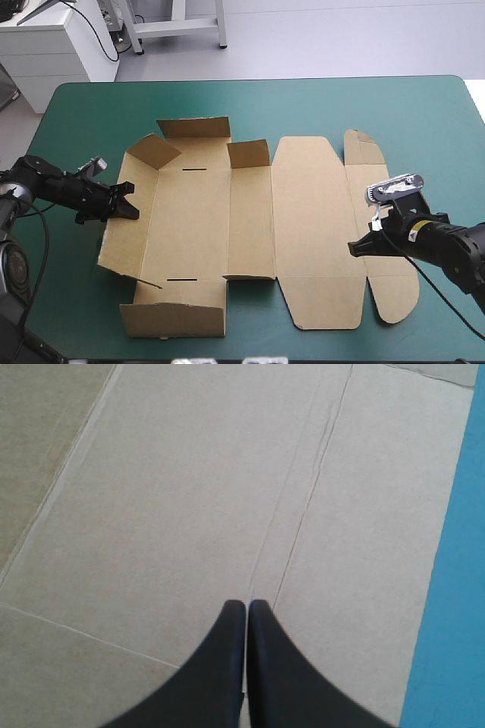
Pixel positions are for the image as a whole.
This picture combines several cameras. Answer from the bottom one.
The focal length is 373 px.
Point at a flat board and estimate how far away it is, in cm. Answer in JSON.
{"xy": [190, 478], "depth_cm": 28.7}
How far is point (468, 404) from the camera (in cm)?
30.4
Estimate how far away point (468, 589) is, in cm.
26.6
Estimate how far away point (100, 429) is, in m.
0.299
